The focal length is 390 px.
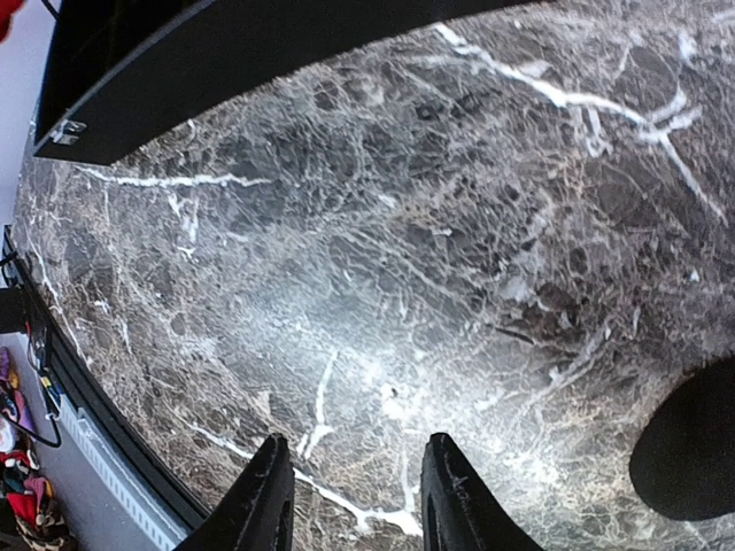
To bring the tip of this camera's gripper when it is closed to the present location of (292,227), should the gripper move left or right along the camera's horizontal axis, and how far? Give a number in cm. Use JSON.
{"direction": "left", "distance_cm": 3.4}

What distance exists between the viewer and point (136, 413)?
28.7 cm

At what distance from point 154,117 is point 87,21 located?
170 mm

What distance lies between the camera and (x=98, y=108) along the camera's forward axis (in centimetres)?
18.9

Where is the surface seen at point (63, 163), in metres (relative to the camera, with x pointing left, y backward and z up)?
(0.333, -0.349, 0.127)

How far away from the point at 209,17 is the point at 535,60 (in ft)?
0.467

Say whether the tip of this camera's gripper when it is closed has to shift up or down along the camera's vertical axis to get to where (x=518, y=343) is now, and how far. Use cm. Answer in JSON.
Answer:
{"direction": "up", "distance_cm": 2.3}

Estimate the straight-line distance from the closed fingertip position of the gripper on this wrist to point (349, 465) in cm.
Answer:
11.0

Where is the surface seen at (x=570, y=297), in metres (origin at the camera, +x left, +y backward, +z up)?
(-0.086, -0.143, -0.009)

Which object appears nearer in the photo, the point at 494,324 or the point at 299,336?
the point at 494,324

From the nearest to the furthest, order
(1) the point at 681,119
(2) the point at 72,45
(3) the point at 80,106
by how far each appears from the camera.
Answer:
(1) the point at 681,119
(3) the point at 80,106
(2) the point at 72,45

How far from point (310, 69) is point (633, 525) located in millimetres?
283

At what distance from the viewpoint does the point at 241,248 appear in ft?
0.717

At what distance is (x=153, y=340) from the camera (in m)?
0.265

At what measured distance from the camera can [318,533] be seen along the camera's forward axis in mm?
205

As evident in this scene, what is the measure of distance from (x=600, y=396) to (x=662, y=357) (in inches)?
1.23

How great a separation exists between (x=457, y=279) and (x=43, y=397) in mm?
558

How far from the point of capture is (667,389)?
0.123 m

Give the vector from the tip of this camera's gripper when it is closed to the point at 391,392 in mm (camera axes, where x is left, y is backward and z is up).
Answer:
(-16, -87, -3)

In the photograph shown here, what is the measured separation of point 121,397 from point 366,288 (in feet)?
0.871

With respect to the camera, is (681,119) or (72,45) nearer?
(681,119)

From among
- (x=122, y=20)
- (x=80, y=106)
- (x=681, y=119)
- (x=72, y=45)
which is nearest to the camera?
(x=681, y=119)

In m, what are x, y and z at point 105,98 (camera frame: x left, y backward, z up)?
(0.146, -0.180, 0.102)

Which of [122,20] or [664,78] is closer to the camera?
[664,78]

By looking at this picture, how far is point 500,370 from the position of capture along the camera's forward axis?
0.157 meters

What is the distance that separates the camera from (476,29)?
6.01 inches

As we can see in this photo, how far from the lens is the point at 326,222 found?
0.631ft
